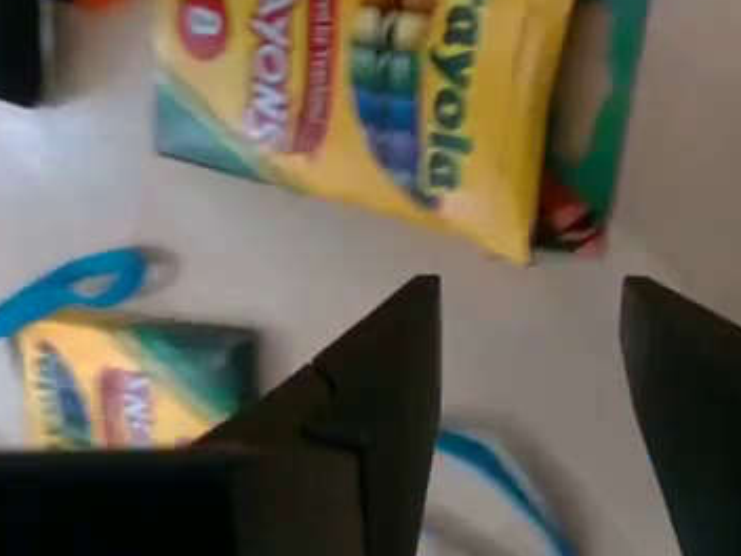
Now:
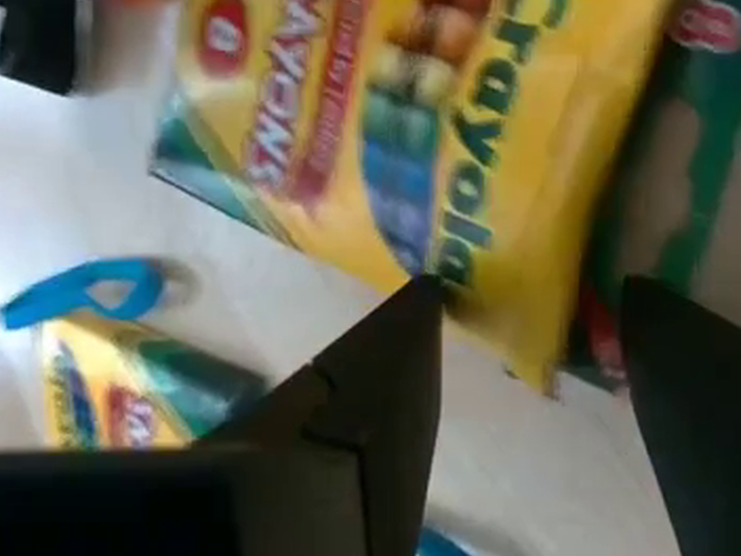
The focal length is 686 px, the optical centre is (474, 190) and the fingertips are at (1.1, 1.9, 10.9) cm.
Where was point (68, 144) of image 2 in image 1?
[41, 154]
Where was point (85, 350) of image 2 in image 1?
[72, 343]
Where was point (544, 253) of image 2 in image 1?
[515, 148]
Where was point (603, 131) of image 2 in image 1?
[549, 46]
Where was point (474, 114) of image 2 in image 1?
[446, 51]
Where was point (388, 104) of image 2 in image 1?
[371, 54]
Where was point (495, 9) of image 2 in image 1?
out of view
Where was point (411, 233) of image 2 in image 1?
[405, 156]
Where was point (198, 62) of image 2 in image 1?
[183, 48]
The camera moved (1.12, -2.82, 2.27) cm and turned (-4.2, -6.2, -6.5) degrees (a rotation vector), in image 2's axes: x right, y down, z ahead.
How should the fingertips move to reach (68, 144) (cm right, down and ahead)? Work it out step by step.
Same point in image 1: (41, 154)
Lens distortion: small
Corrected for the turn = (41, 154) rotated by (4.2, 6.2, 6.5) degrees = (144, 65)
Parallax in y = 65 - 144 = -79 px
Pixels from centre = 65 - 190 = -125 px
Depth = (focal length · move down - pixels from centre · move ahead) / parallax = (686 · (-2.82) - (-125) · 2.27) / (-79) = (-1934.52 - (-283.75)) / (-79) = -1650.77 / (-79) = 20.9 cm
Right of the camera = (x - centre x) · depth / focal length = (68 - 474) · 20.9 / 686 = -12.4 cm
Down from the camera = (y - centre y) · depth / focal length = (144 - 190) · 20.9 / 686 = -1.4 cm
From the fingertips = (right, down, depth) - fingertips = (-12.4, -1.4, 20.9) - (1.1, 1.9, 10.9) = (-13.5, -3.3, 10.0) cm
Between the fingers? no
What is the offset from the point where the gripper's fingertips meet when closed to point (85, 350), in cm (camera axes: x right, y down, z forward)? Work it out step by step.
Same point in image 1: (72, 343)
Lens distortion: small
Corrected for the turn = (72, 343) rotated by (4.2, 6.2, 6.5) degrees = (159, 245)
Parallax in y = 245 - 350 = -105 px
Pixels from centre = 245 - 190 = 55 px
Depth = (focal length · move down - pixels from centre · move ahead) / parallax = (686 · (-2.82) - 55 · 2.27) / (-105) = (-1934.52 - 124.85) / (-105) = -2059.37 / (-105) = 19.6 cm
Right of the camera = (x - centre x) · depth / focal length = (85 - 474) · 19.6 / 686 = -11.1 cm
Down from the camera = (y - centre y) · depth / focal length = (350 - 190) · 19.6 / 686 = 4.6 cm
From the fingertips = (right, down, depth) - fingertips = (-11.1, 4.6, 19.6) - (1.1, 1.9, 10.9) = (-12.2, 2.7, 8.7) cm
Between the fingers? no
